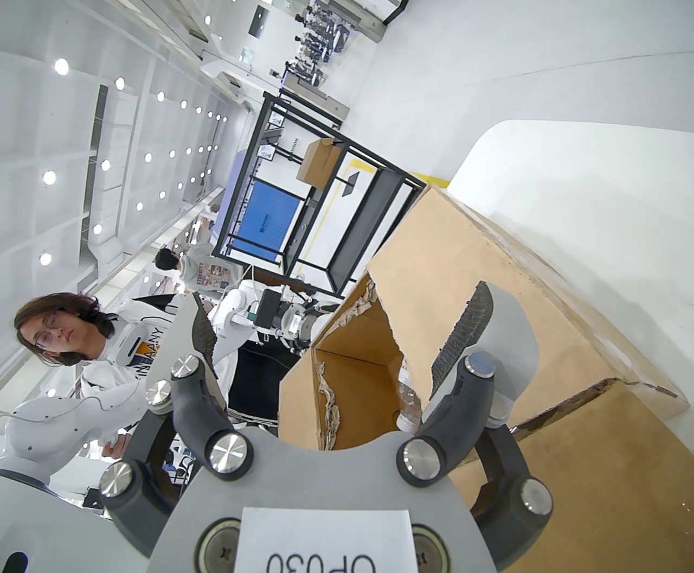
Operator: depth from camera for the spot at pixel (x=517, y=122)
Robot: The camera is 0.378 m from the spot at pixel (x=517, y=122).
Operator: Say the depth of the spot at pixel (x=464, y=179).
Robot: Around 0.455 m.
Operator: What's the camera's distance to the spot at pixel (x=599, y=288)?
Robot: Maybe 0.235 m.
Operator: What's nearer the camera in this picture, the spot at pixel (x=74, y=197) or the spot at pixel (x=294, y=299)?
Robot: The spot at pixel (x=294, y=299) is nearer.
Operator: I need to know which of the spot at pixel (x=447, y=217) and the spot at pixel (x=563, y=138) is farther from the camera.
Robot: The spot at pixel (x=563, y=138) is the farther one.
Operator: Find the real distance, not the image one, between the spot at pixel (x=563, y=138) and the spot at pixel (x=294, y=299).
Robot: About 0.511 m, straight-line.
